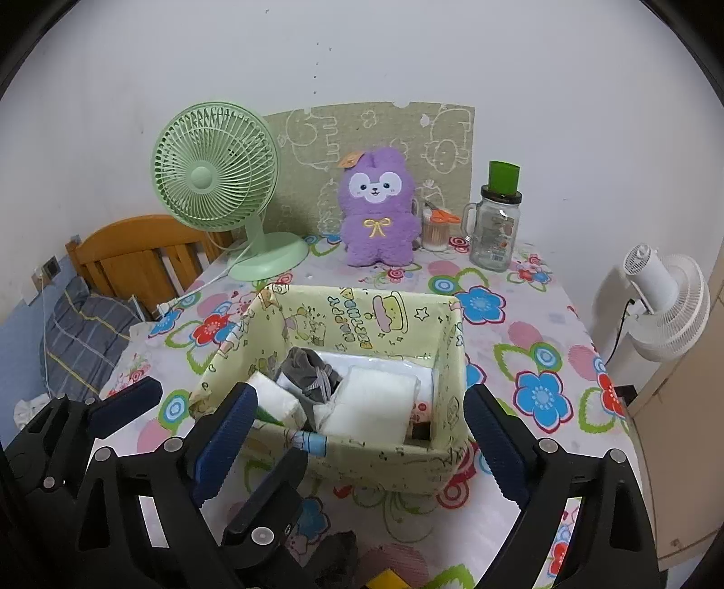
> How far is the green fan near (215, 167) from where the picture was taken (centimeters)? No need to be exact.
32 cm.
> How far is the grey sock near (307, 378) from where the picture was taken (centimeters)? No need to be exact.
24 cm.
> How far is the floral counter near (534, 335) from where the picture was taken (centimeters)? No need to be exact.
33 cm.
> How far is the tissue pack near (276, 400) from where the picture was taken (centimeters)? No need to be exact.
20 cm.
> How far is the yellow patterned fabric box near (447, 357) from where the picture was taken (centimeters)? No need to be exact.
22 cm.
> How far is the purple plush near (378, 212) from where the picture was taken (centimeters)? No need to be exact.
45 cm.
